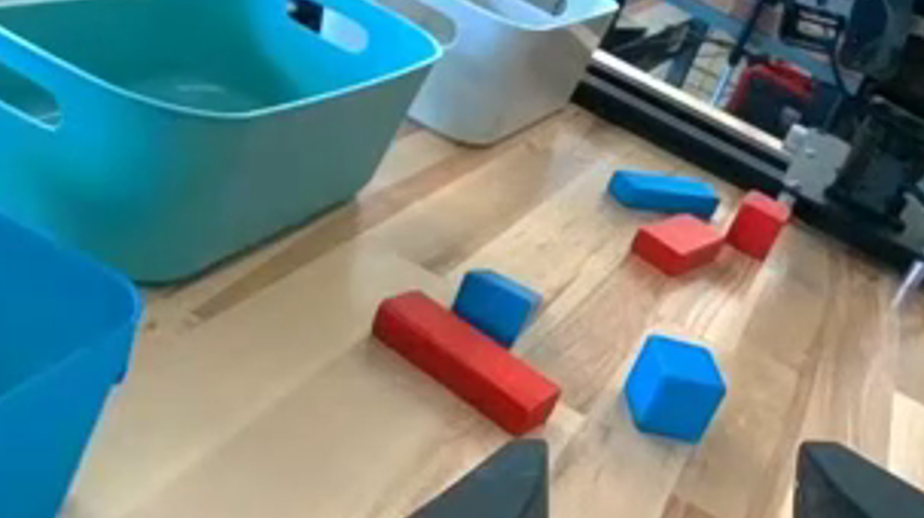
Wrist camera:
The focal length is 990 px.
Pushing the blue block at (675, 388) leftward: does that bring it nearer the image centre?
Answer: yes
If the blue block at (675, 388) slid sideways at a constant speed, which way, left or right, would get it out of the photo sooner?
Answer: right
